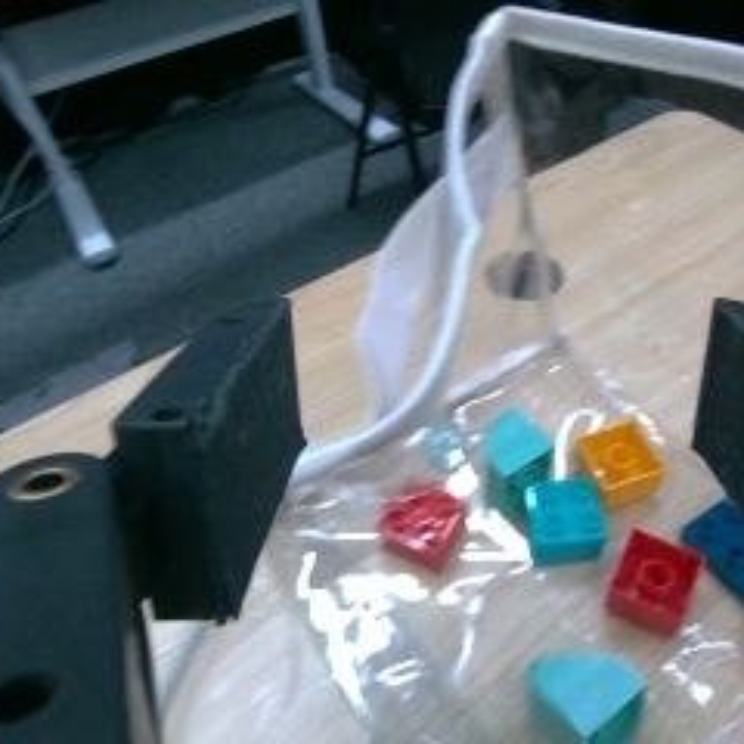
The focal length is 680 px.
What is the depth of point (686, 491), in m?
0.325
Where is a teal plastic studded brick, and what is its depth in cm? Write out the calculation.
Position in the image: (565, 506)
Edges: (527, 525), (604, 516)
Apparent size = √((604 − 527)² + (525 − 516)²) = 78 px
Real size ≈ 3.4 cm
Depth = focal length × real size / apparent size = 680 × 3.4 / 78 = 29.6 cm
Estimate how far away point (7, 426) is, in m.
1.238
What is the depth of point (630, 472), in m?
0.315
